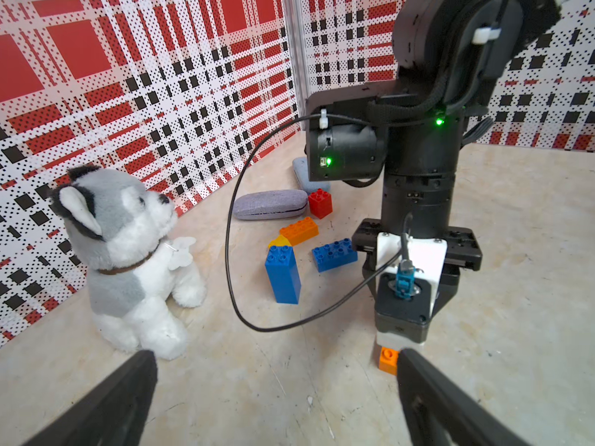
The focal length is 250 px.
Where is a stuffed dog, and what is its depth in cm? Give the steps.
Location: (119, 219)
Edges: (102, 169), (173, 358)
Span in the image = sqrt((173 - 102)^2 + (358 - 169)^2) = 202 px
Real span ≈ 23.5 cm
Depth = focal length * real span / span in the image = 250 * 23.5 / 202 = 29.1 cm
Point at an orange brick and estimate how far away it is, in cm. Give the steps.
Location: (300, 231)
Edges: (286, 238), (316, 223)
Span in the image = sqrt((316 - 286)^2 + (238 - 223)^2) = 34 px
Real span ≈ 5.8 cm
Depth = focal length * real span / span in the image = 250 * 5.8 / 34 = 42.6 cm
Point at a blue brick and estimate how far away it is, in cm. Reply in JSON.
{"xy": [280, 264], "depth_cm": 31.6}
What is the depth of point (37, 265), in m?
0.460
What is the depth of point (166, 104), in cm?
55.9
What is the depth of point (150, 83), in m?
0.523
